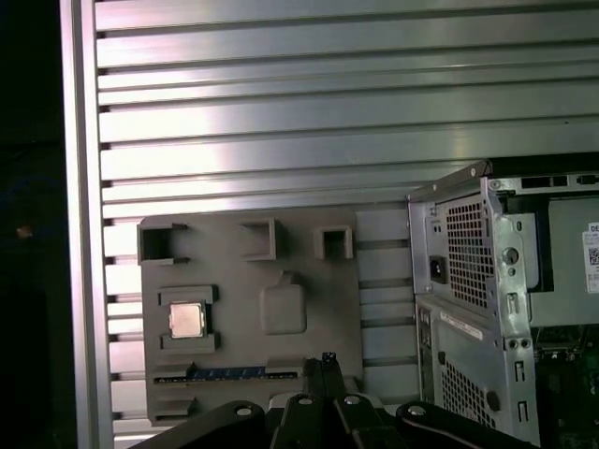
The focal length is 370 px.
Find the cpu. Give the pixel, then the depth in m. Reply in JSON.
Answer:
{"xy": [185, 321], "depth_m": 0.359}

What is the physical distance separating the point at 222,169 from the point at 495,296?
0.279m

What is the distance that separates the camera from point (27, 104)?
1251 mm

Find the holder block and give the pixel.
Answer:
(308, 281)

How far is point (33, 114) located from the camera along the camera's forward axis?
4.099ft

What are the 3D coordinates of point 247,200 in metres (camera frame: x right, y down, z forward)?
(-0.054, -0.029, 0.383)

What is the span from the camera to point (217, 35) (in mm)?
389

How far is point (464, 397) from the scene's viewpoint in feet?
0.864

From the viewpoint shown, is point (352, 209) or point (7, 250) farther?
point (7, 250)

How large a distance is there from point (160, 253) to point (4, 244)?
4.000 feet

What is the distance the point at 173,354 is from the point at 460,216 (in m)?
0.295

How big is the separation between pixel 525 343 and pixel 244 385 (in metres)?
0.261

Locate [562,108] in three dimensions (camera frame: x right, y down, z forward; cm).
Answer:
(27.7, -12.7, 38.5)

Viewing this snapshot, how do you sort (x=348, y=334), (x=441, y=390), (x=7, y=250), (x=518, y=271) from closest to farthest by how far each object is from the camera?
1. (x=518, y=271)
2. (x=441, y=390)
3. (x=348, y=334)
4. (x=7, y=250)

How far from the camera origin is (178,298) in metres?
0.365

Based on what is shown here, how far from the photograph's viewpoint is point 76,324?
0.379m

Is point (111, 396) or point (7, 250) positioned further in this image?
point (7, 250)

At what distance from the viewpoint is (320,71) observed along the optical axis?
38.7 centimetres

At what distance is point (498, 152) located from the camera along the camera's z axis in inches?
15.09
